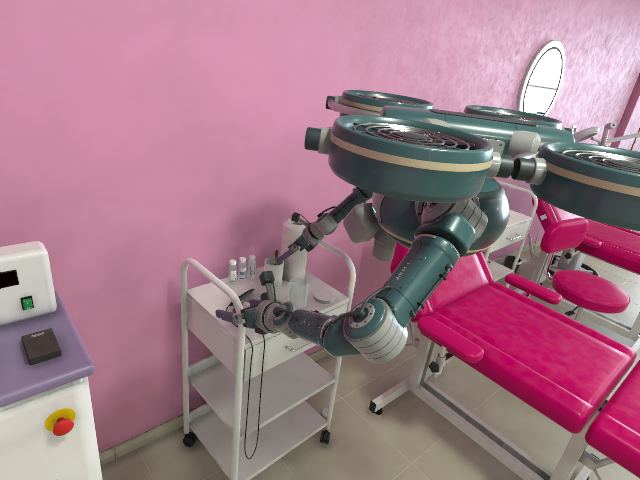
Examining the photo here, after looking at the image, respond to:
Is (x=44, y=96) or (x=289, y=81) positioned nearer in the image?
(x=44, y=96)

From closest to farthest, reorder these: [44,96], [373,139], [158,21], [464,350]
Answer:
1. [373,139]
2. [44,96]
3. [158,21]
4. [464,350]

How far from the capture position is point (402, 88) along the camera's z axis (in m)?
2.094

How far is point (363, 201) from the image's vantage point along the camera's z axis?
4.385 feet

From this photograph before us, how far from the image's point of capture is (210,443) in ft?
5.556

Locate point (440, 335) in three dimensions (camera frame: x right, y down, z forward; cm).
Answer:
(44.0, 34.9, 154.2)

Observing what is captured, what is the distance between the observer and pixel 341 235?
6.901 feet

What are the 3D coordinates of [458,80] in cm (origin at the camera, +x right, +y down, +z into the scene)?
(77.8, -89.6, 237.1)

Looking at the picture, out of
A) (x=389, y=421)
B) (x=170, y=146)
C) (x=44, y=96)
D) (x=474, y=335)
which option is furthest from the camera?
(x=389, y=421)

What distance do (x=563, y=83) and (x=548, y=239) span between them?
5.445ft

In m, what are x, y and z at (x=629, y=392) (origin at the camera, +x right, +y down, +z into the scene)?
(1.041, 0.513, 1.421)

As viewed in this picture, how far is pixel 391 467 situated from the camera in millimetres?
1821

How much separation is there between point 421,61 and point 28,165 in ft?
5.767

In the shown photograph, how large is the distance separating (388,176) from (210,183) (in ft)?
3.559

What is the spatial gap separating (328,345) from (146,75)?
0.999 metres

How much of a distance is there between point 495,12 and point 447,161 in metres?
2.312

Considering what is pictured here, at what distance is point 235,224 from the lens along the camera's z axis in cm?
165.1

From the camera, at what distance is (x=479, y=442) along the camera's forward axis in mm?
1918

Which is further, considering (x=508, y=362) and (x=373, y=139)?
(x=508, y=362)

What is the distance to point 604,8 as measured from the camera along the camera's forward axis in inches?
127.26

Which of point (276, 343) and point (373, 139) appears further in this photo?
point (276, 343)

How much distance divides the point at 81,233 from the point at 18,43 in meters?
0.527

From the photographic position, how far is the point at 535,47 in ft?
9.133
